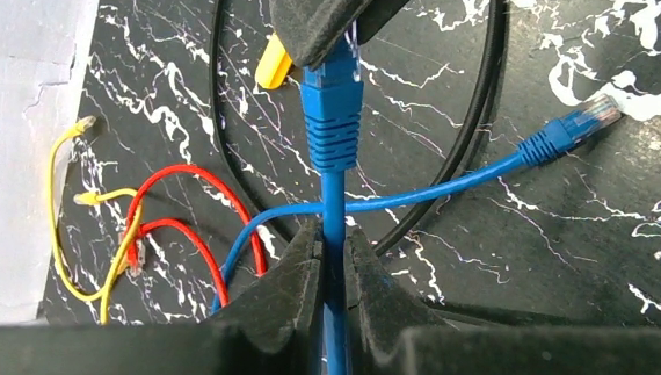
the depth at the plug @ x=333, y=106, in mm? 113mm
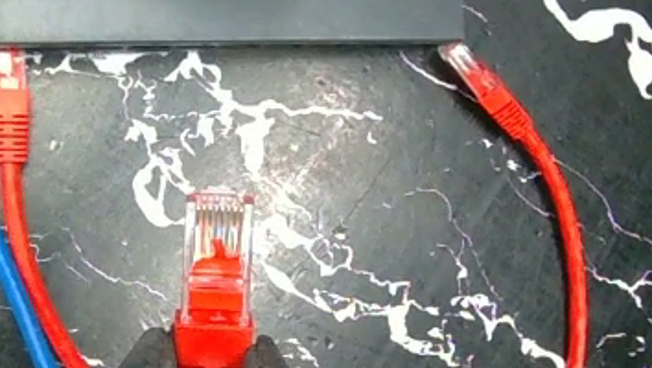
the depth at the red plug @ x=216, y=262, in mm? 136mm
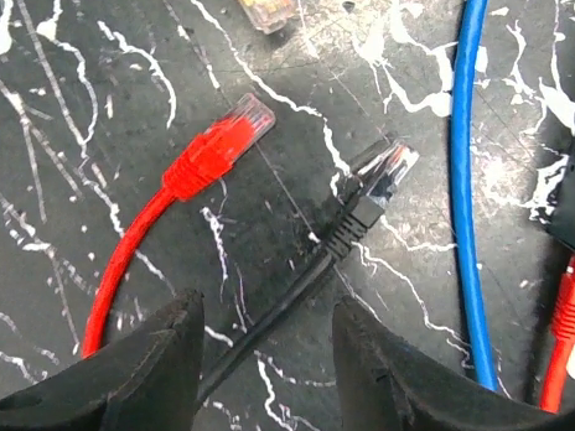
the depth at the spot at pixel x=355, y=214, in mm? 170mm
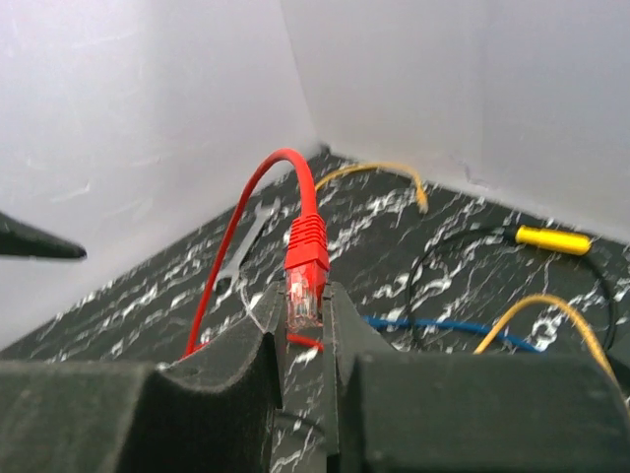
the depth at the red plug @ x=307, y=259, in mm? 140mm
